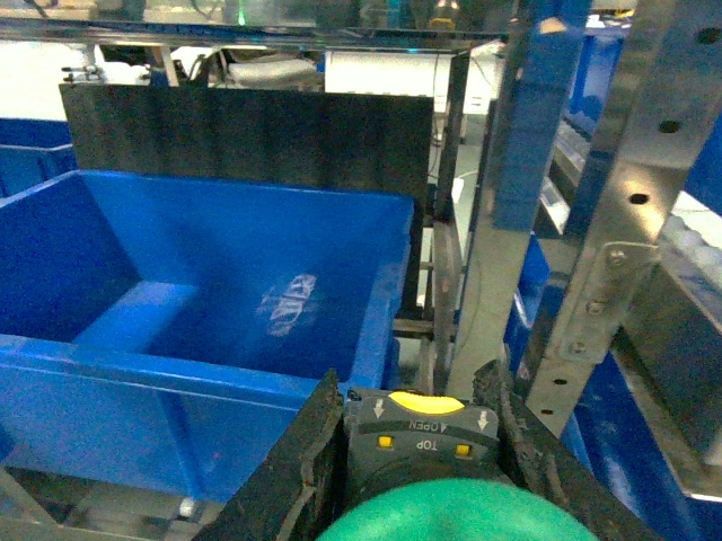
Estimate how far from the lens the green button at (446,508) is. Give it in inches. 2.4 in.
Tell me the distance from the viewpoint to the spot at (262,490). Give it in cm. 6.6 cm.
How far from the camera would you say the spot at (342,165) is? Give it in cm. 55.9 cm.
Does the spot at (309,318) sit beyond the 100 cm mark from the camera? No.
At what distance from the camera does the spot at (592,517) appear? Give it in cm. 6.3 cm.
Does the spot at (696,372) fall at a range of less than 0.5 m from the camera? Yes.
